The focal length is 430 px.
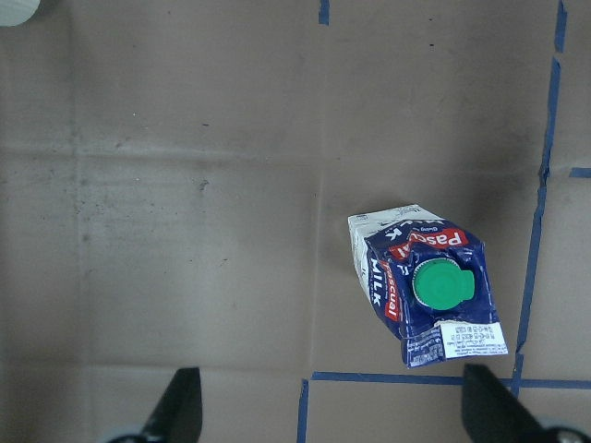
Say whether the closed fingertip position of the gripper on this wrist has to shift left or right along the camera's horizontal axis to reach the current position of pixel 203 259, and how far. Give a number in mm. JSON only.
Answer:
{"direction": "left", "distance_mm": 112}

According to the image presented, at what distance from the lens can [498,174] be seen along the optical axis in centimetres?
44.7

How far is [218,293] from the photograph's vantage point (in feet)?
1.530

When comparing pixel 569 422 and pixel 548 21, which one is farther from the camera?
pixel 569 422

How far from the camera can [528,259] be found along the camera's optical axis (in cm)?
46.1

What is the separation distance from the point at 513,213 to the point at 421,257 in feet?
0.769

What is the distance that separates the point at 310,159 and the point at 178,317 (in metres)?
0.225

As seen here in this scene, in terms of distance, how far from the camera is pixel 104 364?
1.570 feet

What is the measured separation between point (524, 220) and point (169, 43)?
1.340 feet

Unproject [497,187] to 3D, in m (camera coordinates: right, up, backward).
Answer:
(0.210, 0.037, -0.449)

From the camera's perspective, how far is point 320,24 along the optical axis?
1.388 feet

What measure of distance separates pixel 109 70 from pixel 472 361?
1.627 ft

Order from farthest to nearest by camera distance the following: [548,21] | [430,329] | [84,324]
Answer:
[84,324] → [548,21] → [430,329]

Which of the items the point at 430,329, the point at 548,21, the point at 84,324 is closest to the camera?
the point at 430,329

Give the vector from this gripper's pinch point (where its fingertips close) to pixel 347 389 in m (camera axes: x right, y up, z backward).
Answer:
(0.045, -0.131, -0.324)

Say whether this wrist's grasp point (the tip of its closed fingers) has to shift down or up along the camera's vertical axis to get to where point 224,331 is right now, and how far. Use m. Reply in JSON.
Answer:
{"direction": "down", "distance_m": 0.062}

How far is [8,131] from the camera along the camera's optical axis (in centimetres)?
43.9

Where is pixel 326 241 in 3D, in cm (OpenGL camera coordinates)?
(3.2, -2.0, -45.7)

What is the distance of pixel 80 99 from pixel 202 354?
299mm

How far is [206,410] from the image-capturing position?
1.600ft

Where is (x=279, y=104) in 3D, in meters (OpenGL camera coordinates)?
(-0.018, 0.120, -0.435)

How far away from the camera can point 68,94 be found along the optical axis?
0.433 m

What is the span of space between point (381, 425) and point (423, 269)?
30.0cm

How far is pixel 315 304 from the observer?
468 millimetres

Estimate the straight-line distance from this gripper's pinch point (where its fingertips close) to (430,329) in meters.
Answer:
0.140

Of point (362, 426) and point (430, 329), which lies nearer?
point (430, 329)
